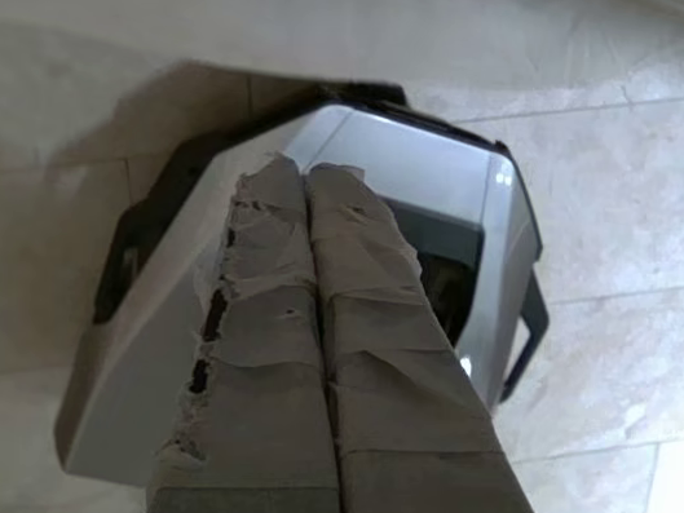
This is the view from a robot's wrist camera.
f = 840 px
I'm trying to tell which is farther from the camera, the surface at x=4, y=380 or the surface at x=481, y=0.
The surface at x=4, y=380.
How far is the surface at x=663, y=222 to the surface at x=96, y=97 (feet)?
2.9 ft.
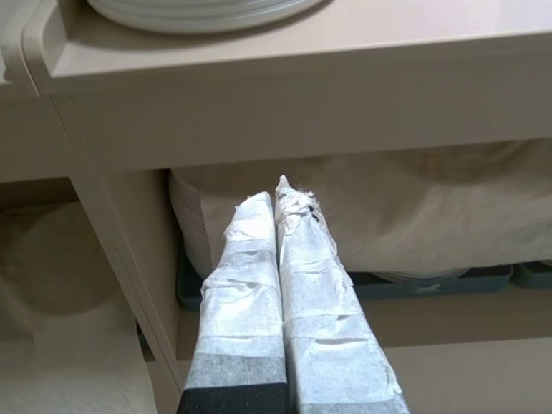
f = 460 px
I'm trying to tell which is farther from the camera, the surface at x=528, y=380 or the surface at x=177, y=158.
The surface at x=528, y=380.
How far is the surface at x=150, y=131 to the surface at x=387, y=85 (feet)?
0.6 ft.
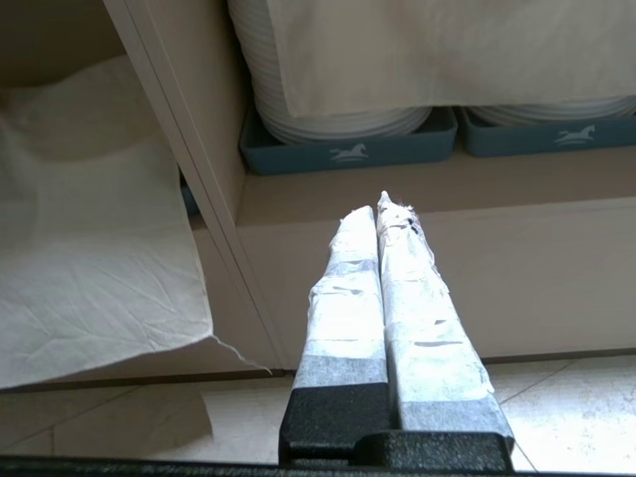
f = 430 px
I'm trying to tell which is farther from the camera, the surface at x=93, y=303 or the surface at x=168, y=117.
The surface at x=93, y=303.
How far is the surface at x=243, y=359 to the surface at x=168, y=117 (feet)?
1.5 ft.
